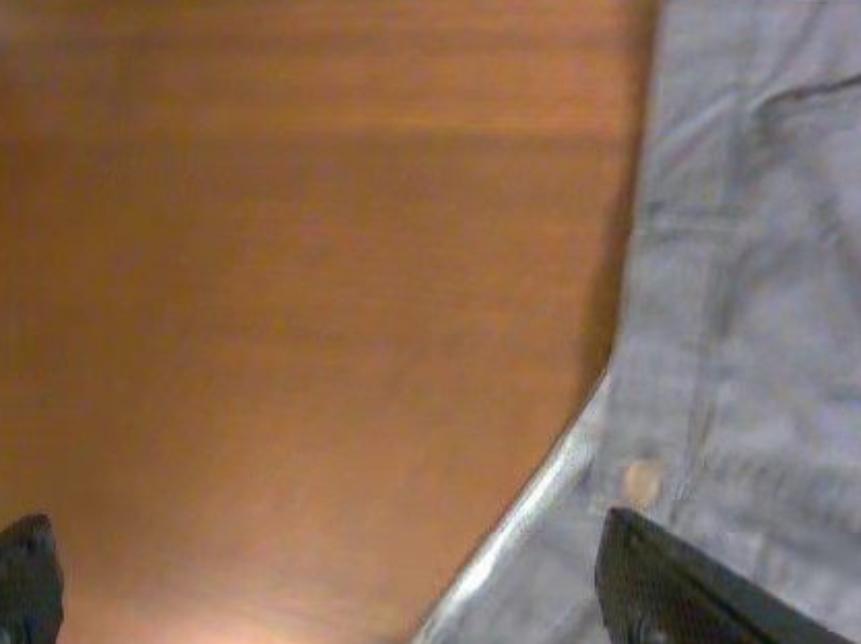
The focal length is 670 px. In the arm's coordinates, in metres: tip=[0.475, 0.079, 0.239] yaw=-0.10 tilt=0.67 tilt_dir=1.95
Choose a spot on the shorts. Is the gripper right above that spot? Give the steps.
Shorts: pixel (828, 292)
Going straight down, the gripper lands at: (506, 446)
Gap right in the picture: about 0.141 m
Gap up in the picture: about 0.069 m
Picture right, in the arm's axes = (cos(yaw), sin(yaw)) = (cos(-0.10), sin(-0.10)) = (0.995, -0.100)
Picture up, in the arm's axes = (-sin(yaw), cos(yaw)) = (0.100, 0.995)
Move = gap right * picture right + gap up * picture up = 0.141 * (0.995, -0.100) + 0.069 * (0.100, 0.995) = (0.147, 0.055) m
Goal = tip + move = (0.475, 0.079) + (0.147, 0.055) = (0.622, 0.134) m
Distance to move = sqrt(0.147^2 + 0.055^2) = 0.157 m
Lined up (within 0.02 m)? 0.157 >= 0.02, so no
